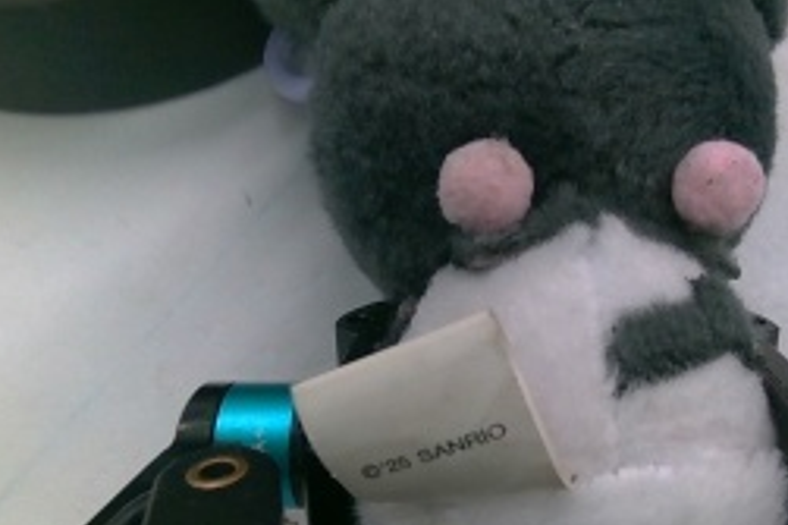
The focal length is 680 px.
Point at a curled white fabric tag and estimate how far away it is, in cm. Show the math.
Position in the image: (422, 422)
Opposite edges: (396, 345), (454, 495)
Apparent size = sqrt((454 - 396)^2 + (495 - 345)^2) = 161 px
Real size ≈ 1.4 cm
Distance from the camera = focal length * real size / apparent size = 680 * 1.4 / 161 = 5.9 cm
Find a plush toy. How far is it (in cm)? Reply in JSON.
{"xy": [541, 102], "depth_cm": 6.9}
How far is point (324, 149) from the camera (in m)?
0.08
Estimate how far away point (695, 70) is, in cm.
7.0
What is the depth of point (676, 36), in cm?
7.0
